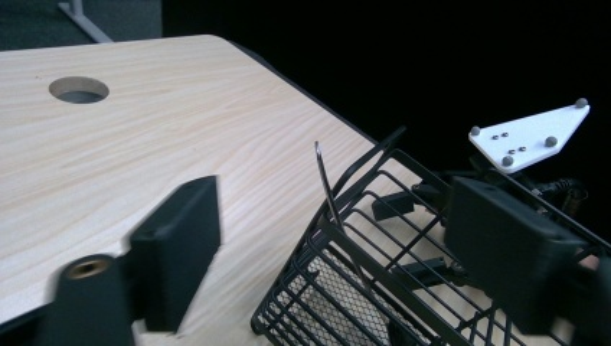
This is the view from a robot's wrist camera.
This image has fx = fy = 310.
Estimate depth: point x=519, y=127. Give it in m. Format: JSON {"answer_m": 0.236}
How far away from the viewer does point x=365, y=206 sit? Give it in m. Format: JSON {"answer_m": 0.330}
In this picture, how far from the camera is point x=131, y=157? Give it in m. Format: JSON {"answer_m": 0.274}
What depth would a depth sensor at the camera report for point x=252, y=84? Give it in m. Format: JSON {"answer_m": 0.435}
